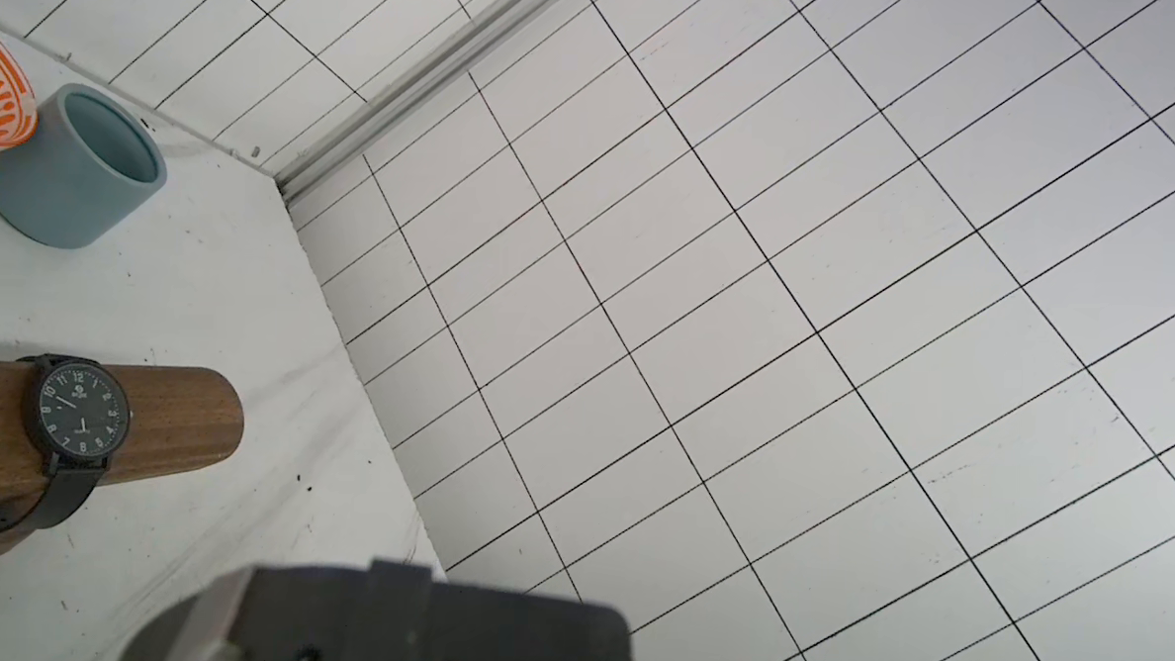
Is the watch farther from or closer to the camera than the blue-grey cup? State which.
Closer.
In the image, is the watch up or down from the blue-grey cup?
Down.
